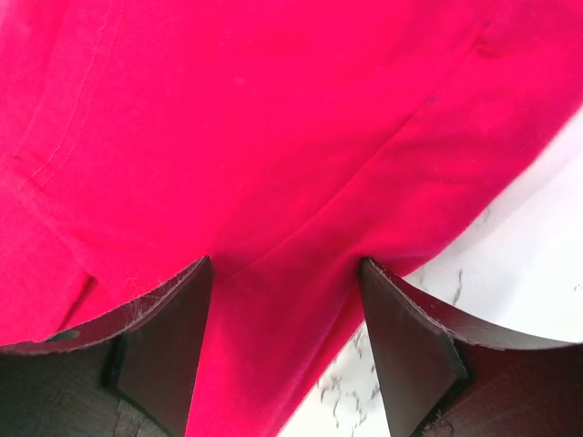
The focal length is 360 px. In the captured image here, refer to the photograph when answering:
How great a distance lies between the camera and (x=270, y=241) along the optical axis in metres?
0.154

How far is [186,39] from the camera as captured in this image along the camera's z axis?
0.151m

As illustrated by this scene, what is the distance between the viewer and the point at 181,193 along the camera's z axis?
0.158 metres

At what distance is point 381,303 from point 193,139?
0.103m

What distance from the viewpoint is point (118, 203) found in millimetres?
162

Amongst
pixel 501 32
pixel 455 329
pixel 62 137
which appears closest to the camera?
pixel 455 329

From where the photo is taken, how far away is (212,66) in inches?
5.95

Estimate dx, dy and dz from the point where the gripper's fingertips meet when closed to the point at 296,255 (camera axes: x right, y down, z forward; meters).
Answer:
(0.005, -0.005, 0.003)

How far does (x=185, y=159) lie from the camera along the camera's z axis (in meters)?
0.156

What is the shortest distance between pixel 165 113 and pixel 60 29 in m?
0.064

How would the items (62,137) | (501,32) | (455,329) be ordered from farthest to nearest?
(62,137) > (501,32) > (455,329)

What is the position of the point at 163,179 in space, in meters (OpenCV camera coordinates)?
(-0.056, -0.018, 0.158)

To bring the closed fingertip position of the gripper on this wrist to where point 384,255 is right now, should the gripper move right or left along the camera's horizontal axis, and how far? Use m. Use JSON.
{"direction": "right", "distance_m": 0.041}

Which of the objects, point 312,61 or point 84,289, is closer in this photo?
point 312,61

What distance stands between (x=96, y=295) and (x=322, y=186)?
0.397ft

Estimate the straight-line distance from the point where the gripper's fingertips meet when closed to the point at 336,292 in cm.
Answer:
2.4

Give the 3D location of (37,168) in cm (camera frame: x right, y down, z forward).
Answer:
(-12.0, -2.4, 16.8)

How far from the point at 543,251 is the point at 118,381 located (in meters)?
0.160

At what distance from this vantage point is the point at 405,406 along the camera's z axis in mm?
95

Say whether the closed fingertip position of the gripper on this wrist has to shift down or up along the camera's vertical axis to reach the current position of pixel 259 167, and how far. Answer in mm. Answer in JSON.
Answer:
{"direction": "up", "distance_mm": 43}

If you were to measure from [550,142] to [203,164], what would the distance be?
141 mm

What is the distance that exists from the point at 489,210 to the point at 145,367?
14.0 centimetres

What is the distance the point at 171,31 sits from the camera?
0.151 m

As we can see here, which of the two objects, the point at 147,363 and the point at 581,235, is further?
the point at 581,235

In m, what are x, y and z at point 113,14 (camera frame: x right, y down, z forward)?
(-0.078, -0.090, 0.155)

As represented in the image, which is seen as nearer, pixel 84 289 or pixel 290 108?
pixel 290 108

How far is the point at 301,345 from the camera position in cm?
15.2
